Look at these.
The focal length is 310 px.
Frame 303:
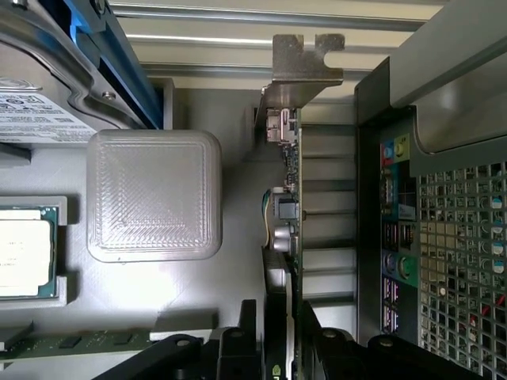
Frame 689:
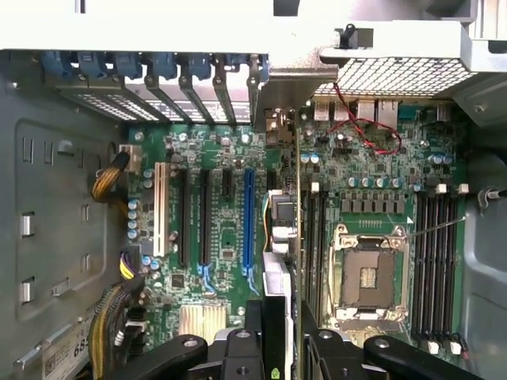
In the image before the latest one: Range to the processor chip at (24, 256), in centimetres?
17.3 cm

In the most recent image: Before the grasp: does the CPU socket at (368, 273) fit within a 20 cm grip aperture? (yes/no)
yes

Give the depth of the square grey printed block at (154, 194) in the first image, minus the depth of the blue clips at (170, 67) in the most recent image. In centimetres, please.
-11.0 cm

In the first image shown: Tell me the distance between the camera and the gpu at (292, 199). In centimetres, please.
13.1 cm

